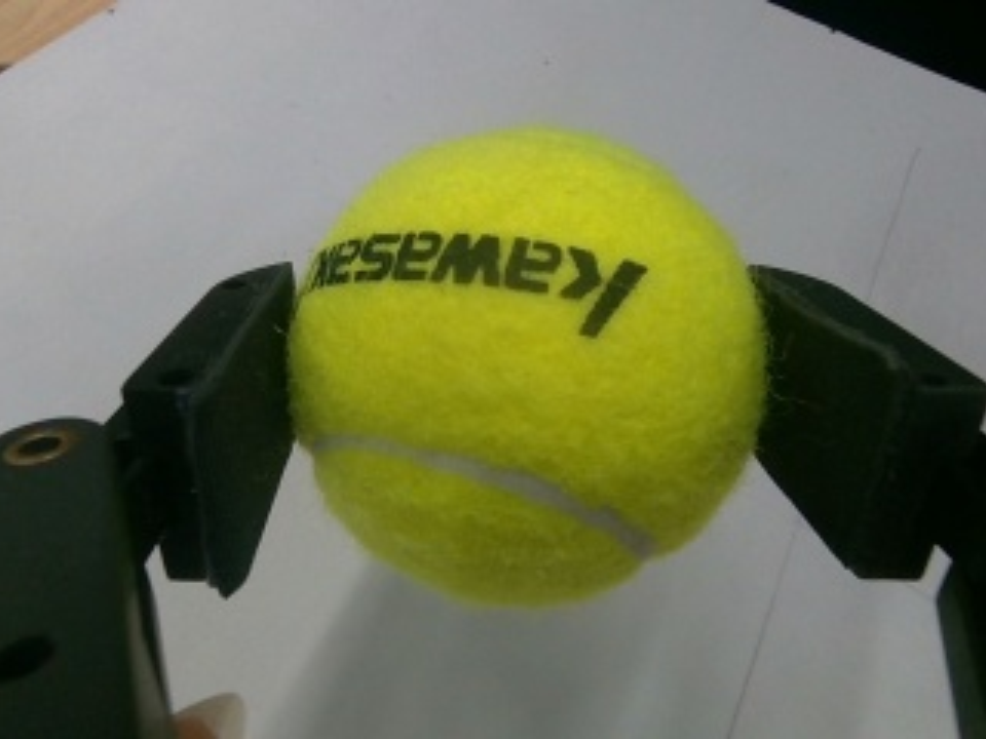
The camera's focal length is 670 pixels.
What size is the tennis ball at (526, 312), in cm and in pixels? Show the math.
True size ≈ 6.3 cm
Endpoints: (526, 130), (526, 601)
Apparent size = 601 - 130 = 471 px
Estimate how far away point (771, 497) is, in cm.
19.0
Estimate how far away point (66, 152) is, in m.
0.219
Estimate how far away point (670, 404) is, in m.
0.079
